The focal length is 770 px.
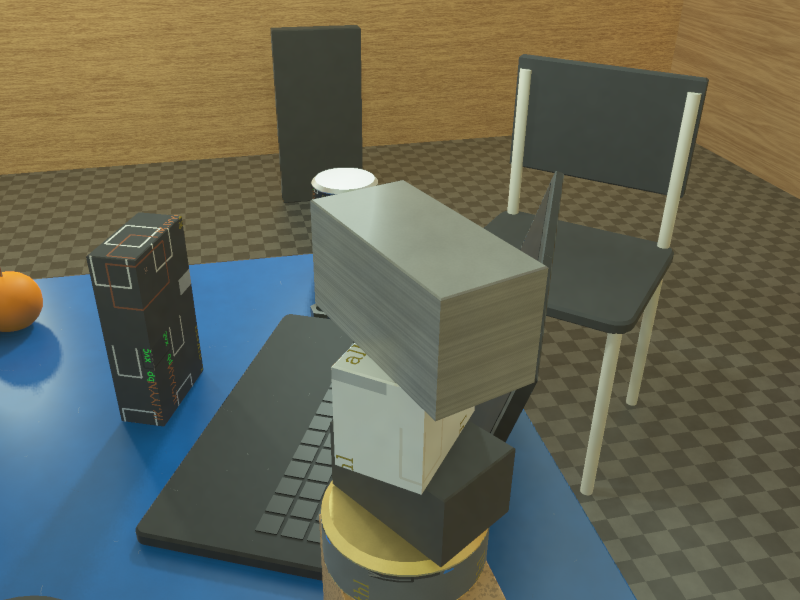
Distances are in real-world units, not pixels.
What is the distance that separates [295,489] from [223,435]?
90mm

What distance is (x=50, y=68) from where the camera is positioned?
324.0 centimetres

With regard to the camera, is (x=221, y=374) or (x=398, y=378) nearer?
(x=398, y=378)

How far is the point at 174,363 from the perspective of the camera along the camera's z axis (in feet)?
2.149

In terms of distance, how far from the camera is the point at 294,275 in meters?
0.885

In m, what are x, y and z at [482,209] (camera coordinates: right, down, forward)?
(0.337, -0.370, 3.127)

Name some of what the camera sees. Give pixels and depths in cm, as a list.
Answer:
- block (428,295): 26.5 cm

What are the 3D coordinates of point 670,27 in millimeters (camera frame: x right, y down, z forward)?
(1379, -1389, 3903)

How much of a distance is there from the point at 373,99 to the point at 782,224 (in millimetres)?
1885

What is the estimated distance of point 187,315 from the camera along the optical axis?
0.671 meters

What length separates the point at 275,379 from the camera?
0.689 metres

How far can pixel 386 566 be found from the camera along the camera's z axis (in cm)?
35.0

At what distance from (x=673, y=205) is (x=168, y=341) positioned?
1.384m

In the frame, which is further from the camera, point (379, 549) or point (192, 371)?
point (192, 371)

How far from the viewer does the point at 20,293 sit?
74.8 cm

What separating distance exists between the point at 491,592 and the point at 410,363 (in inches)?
6.10

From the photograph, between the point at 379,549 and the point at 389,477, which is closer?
the point at 389,477

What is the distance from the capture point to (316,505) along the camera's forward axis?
0.555 metres
